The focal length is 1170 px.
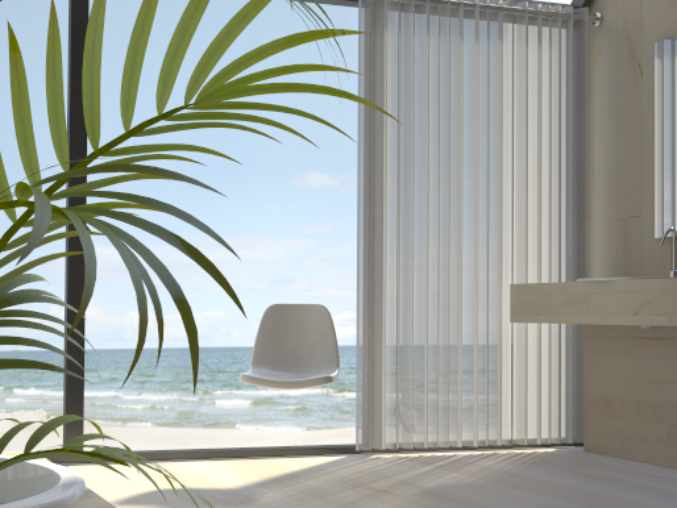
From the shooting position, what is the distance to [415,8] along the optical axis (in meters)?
5.39

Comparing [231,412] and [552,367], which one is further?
[231,412]

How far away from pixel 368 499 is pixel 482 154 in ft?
6.70

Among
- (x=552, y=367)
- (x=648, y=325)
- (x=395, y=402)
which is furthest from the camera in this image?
(x=552, y=367)

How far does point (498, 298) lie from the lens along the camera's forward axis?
546 centimetres

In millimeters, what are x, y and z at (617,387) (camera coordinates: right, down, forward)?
(1235, 598, 5314)

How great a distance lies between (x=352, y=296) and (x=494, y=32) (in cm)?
1024

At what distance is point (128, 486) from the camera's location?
4.16m

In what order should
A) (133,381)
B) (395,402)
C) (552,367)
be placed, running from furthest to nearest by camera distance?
(133,381) > (552,367) > (395,402)

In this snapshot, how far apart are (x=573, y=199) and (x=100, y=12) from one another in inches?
192

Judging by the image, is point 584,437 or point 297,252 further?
point 297,252

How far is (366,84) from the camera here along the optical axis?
5230 mm

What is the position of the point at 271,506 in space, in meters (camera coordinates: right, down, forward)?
(-0.22, 0.83, 3.80)

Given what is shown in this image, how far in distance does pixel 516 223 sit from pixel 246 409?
403 inches

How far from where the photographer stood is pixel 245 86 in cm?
106

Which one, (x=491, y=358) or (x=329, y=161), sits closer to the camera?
(x=491, y=358)

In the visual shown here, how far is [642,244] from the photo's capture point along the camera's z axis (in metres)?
5.40

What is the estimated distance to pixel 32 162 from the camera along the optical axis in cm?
106

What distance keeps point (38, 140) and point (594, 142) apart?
1046 centimetres

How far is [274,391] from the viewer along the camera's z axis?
15.4 metres

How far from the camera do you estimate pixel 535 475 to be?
4668 mm

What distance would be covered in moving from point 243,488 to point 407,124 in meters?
1.95

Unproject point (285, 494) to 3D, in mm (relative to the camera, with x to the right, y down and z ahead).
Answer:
(-187, 840, 4058)
